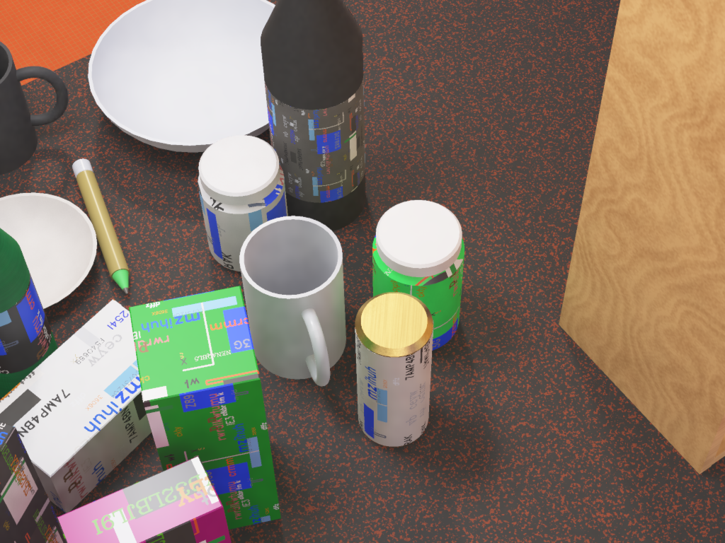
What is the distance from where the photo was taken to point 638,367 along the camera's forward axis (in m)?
0.972

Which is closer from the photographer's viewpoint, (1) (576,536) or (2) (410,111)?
(1) (576,536)

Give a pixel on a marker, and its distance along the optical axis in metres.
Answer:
(102, 223), 1.097 metres

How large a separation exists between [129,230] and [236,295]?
30.5 centimetres

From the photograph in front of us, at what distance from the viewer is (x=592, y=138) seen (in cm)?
116.5

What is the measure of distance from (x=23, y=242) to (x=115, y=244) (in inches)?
3.23

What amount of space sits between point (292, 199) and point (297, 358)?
150 millimetres

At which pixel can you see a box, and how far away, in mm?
(81, 408), 943 mm

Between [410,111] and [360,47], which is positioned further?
[410,111]

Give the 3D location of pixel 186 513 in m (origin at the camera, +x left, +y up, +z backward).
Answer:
(0.105, -0.144, -0.786)

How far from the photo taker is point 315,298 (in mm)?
943

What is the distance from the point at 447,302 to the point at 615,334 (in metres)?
0.126

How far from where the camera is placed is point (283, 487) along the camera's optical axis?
970 millimetres

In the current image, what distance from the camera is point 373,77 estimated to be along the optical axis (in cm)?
121.2

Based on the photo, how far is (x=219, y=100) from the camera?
119.3 cm

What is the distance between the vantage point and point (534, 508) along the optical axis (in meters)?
0.957

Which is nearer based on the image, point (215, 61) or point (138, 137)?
point (138, 137)

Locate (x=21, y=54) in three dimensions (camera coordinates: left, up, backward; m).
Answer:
(0.555, 0.354, -2.154)

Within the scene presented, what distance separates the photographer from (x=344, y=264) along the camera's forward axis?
108.8 cm
